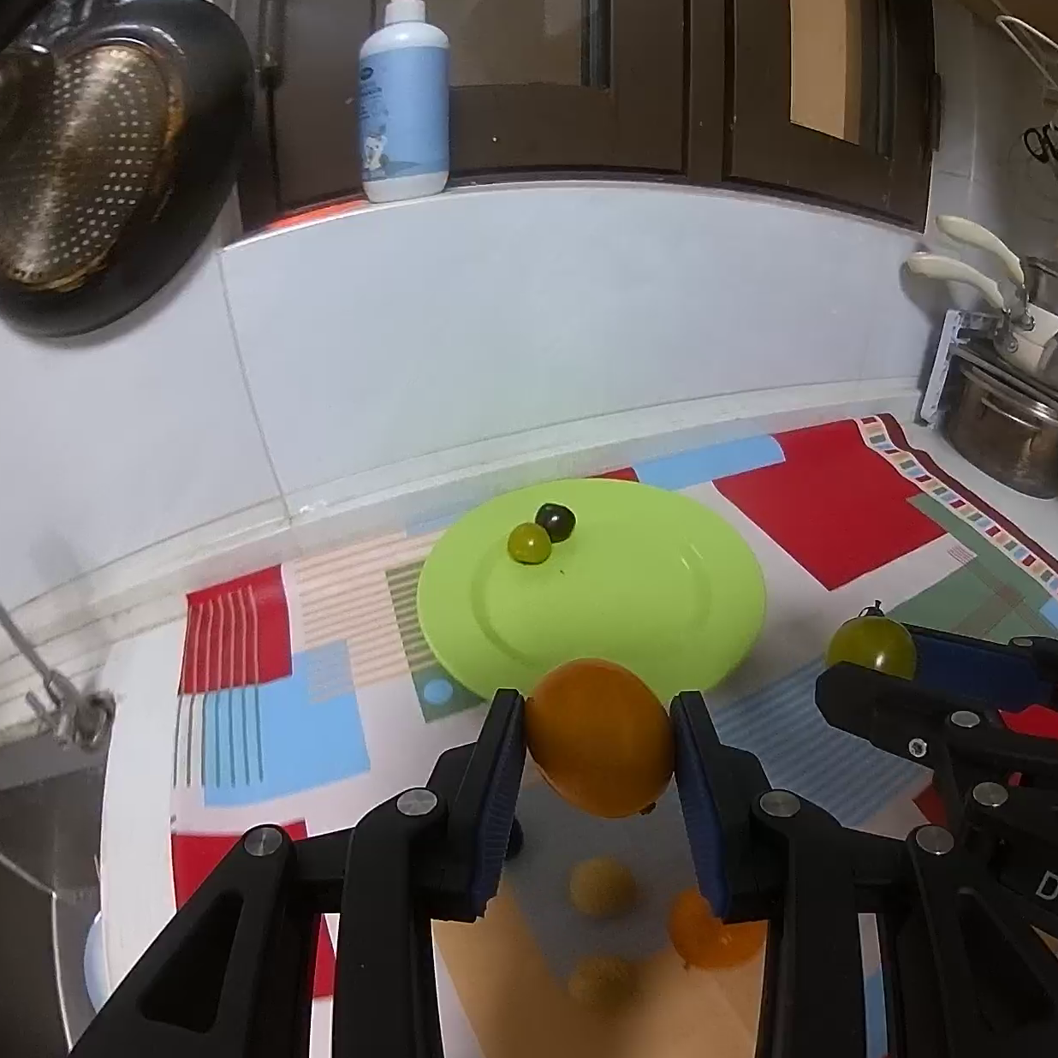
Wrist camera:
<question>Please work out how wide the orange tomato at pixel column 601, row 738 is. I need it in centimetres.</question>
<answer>3.0</answer>
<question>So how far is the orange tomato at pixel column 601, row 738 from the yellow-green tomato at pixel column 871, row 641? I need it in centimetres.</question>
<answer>8.3</answer>
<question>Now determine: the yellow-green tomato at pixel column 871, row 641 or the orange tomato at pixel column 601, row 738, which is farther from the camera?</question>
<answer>yellow-green tomato</answer>
